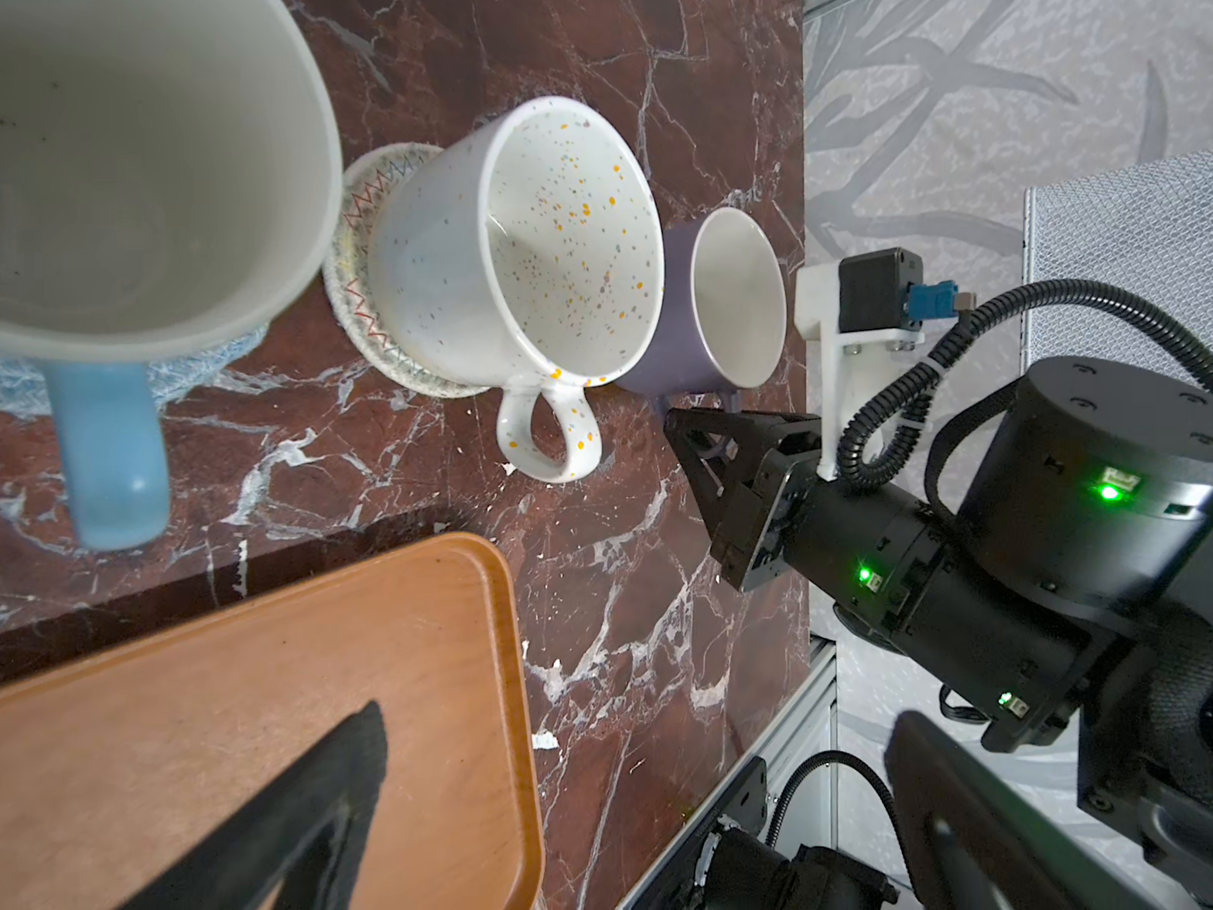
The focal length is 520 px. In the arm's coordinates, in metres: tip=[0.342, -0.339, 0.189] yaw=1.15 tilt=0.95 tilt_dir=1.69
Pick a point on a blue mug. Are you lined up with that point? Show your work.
Blue mug: at (95, 143)
Spot straight below the gripper: (297, 578)
Error right in the image ≈ -0.050 m
Error up in the image ≈ 0.134 m
Image right, in the arm's axes = (cos(yaw), sin(yaw)) = (cos(1.15), sin(1.15)) = (0.408, 0.913)
Image up, in the arm's axes = (-sin(yaw), cos(yaw)) = (-0.913, 0.408)
Move = error right · image right + error up · image up = -0.050 · (0.408, 0.913) + 0.134 · (-0.913, 0.408) = (-0.143, 0.009) m
Goal = tip + move = (0.342, -0.339) + (-0.143, 0.009) = (0.199, -0.330) m
Length of the move = √((-0.143)² + 0.009²) = 0.143 m
Lined up (within 0.02 m)? 0.143 ≥ 0.02, so no
